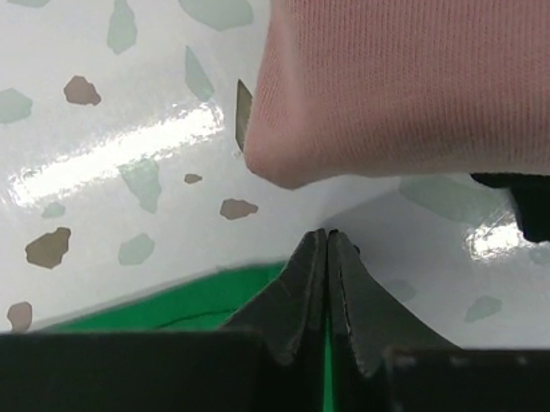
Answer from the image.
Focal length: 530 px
Input: I'd like to know the distance between the spot at (545, 369) and the pink t-shirt at (495, 15). (Unit: millimetres) No need to be exact. If something is missing from the image, reply 'missing'.
Output: About 49 mm
Input: Can you see whether the spot at (165, 230) or the spot at (260, 169) is farther from the camera?
Output: The spot at (165, 230)
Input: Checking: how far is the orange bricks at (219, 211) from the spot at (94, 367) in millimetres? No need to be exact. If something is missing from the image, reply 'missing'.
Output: missing
